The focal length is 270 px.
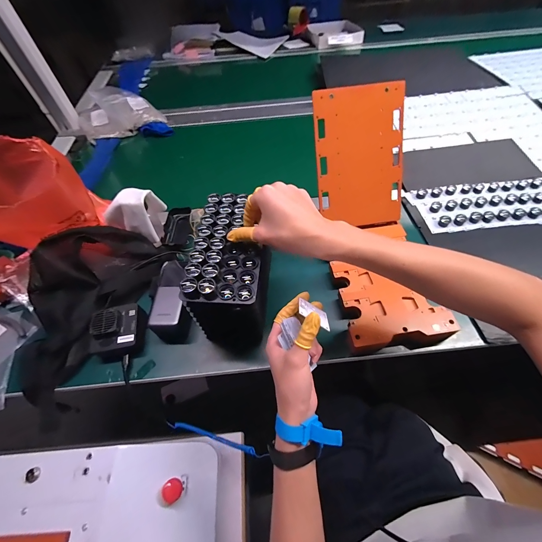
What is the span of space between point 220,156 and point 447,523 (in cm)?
113.1

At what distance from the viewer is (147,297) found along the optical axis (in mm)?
487

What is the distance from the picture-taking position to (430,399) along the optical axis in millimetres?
795

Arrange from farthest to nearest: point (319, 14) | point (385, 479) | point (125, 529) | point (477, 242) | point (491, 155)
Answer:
point (319, 14) > point (491, 155) > point (477, 242) > point (385, 479) > point (125, 529)

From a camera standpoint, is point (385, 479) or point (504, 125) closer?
point (385, 479)

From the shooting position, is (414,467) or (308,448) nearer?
(308,448)

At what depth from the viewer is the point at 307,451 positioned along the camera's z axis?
303mm

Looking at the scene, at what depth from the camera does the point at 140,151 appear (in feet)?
2.953

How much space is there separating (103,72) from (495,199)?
136.0 centimetres

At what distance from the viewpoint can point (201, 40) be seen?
110.7cm

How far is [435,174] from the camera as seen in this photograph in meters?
0.694

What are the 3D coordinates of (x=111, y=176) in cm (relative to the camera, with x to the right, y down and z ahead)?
(-58.9, -34.7, 100.0)

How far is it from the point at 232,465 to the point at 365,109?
691 millimetres

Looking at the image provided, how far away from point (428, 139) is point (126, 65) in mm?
1159

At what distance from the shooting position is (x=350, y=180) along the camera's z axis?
49.5 cm

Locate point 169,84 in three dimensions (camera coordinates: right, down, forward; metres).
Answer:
(-0.438, -0.804, 1.188)

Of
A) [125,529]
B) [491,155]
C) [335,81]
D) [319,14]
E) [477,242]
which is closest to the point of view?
[125,529]

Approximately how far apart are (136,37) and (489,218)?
2.102m

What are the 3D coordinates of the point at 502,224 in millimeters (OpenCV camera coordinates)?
(483, -95, 555)

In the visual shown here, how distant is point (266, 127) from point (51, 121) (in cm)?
67.0

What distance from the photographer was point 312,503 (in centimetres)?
31.4

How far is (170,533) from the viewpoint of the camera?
0.363m

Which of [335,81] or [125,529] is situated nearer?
[125,529]
